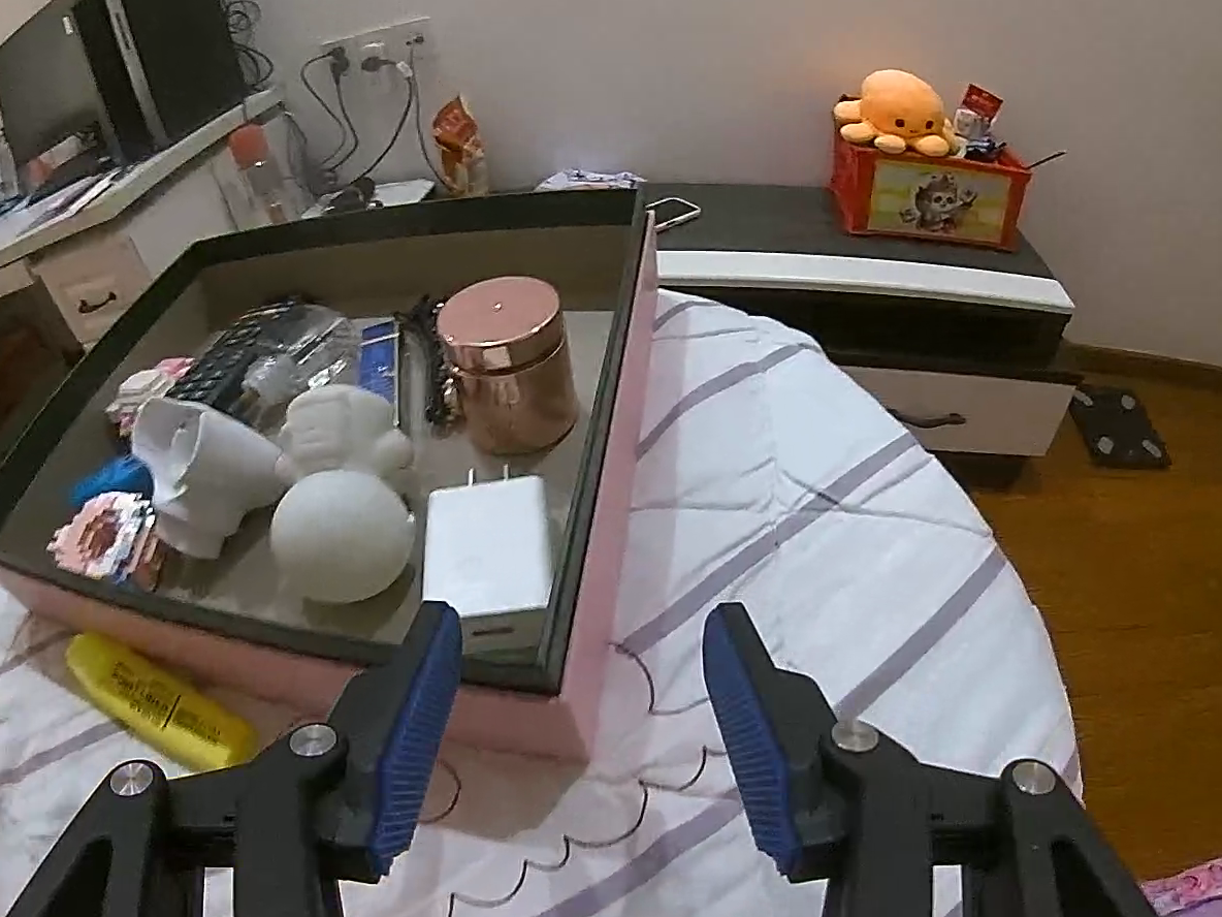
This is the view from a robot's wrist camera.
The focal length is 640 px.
[request] If the robot finishes with the remote near (230, 362) and moves on to the white charger near (488, 548), is its sideways motion in the image to the left or right?
[a] right [b] left
[reply] [a] right
[request] Which direction, right or left, is a sideways-moving arm going if it passes over the white charger near (488, 548) before the orange plush near (896, 109)?
[a] right [b] left
[reply] [a] right
[request] The yellow marker near (163, 698) would fall on which page of a book spread, right or left, if the image is printed mirrored?
[a] left [b] right
[reply] [b] right
[request] Suppose a radar at the camera lens pinged once. Would the echo off the orange plush near (896, 109) arrive after the echo off the remote near (230, 362)?
[a] yes [b] no
[reply] [a] yes
[request] Sweeping across the image from its left edge, which of the white ball near (344, 538) or the orange plush near (896, 109) would the gripper draw level with first?
[a] the white ball [b] the orange plush
[reply] [a] the white ball
[request] Would an on-camera flash light the orange plush near (896, 109) more strongly than the yellow marker near (163, 698)?
[a] yes [b] no
[reply] [b] no
